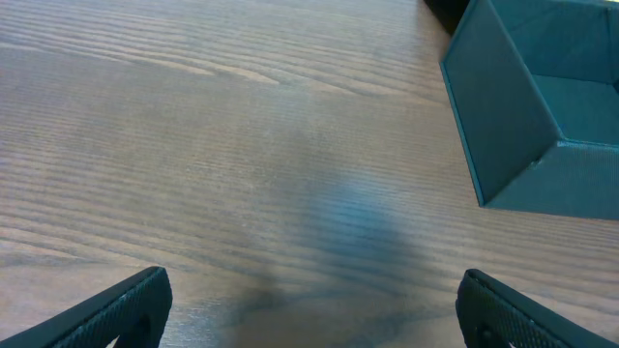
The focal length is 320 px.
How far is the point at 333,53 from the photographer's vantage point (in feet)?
1.08

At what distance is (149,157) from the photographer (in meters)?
0.24

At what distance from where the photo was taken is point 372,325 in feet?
0.61

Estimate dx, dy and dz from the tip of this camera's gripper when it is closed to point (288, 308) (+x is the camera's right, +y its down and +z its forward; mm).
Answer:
(-13, 46, 91)

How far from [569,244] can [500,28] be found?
6.67 inches

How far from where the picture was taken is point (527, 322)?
65 mm

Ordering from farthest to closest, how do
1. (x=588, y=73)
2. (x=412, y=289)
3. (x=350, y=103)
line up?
(x=588, y=73)
(x=350, y=103)
(x=412, y=289)

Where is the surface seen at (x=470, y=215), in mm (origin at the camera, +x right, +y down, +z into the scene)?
(119, 30, 235)

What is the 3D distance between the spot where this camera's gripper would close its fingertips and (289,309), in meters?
0.10

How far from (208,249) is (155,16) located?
0.28 metres

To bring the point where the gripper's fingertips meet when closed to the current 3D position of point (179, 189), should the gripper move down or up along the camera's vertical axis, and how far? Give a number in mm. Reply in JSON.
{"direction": "up", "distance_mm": 23}

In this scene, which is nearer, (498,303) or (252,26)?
(498,303)

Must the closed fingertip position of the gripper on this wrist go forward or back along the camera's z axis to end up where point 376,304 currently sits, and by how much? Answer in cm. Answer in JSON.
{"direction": "forward", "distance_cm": 9.8}

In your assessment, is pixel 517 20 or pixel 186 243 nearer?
pixel 186 243

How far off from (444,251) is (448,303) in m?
0.03

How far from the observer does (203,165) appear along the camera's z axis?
0.24m

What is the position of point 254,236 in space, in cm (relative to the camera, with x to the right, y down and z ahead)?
(-3.8, 4.1, 21.0)

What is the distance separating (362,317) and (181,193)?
0.15 meters

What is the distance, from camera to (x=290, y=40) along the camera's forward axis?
1.103ft

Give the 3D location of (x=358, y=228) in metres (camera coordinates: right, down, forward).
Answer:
(0.032, 0.038, 0.220)

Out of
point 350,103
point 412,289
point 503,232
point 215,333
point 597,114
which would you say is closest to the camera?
point 215,333

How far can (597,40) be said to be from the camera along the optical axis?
0.30 meters

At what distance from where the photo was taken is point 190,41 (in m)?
0.32

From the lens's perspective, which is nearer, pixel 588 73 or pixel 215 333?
pixel 215 333

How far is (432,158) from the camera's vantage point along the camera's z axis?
10.34 inches

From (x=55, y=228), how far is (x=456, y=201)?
27.8 cm

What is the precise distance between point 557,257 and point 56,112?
39.9cm
